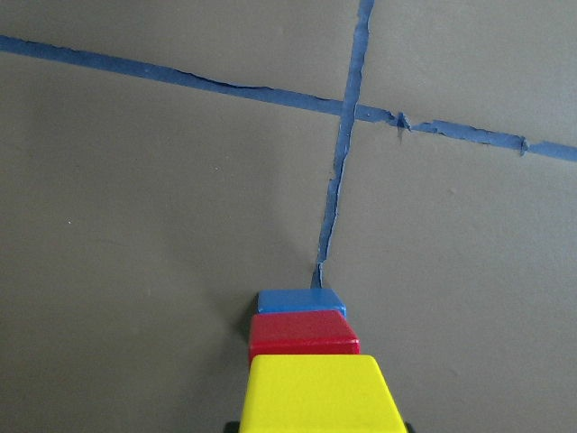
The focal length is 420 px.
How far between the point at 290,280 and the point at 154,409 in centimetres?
12.4

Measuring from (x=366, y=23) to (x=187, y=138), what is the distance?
141mm

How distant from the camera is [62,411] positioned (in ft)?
0.899

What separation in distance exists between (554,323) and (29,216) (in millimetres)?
365

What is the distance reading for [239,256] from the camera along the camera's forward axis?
0.279 meters

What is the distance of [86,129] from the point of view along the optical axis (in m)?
0.269

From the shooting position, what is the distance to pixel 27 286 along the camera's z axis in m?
0.270

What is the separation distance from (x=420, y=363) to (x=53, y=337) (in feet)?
0.808

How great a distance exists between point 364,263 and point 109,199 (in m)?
0.174

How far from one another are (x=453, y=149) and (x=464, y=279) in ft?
0.296

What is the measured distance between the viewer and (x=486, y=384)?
295 mm

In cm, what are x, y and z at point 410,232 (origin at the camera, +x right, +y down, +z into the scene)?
(8.3, 0.9, 28.7)

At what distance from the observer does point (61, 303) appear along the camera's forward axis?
10.70 inches

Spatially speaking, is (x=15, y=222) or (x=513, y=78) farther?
(x=513, y=78)

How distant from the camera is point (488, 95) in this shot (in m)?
0.288

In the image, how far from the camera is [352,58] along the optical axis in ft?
0.918

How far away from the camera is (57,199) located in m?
0.269

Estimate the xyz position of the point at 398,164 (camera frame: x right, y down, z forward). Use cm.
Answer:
(7.4, -3.7, 28.5)

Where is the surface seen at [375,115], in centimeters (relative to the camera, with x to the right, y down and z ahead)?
(5.8, -6.9, 28.3)
